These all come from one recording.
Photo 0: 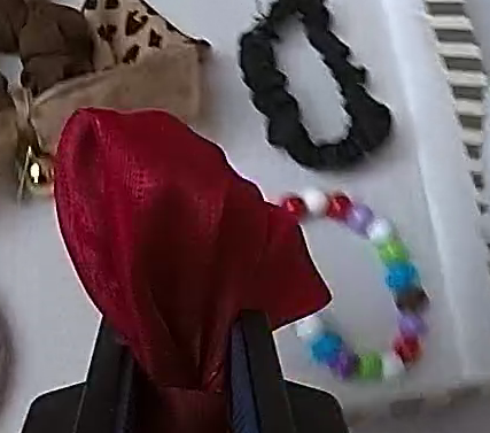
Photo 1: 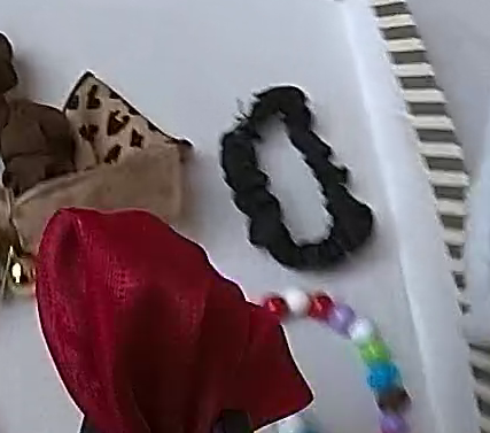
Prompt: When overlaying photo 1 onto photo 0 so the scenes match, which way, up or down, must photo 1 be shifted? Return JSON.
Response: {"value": "up"}

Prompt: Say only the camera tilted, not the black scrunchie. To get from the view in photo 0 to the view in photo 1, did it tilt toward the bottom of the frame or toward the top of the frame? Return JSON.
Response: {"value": "toward the top of the frame"}

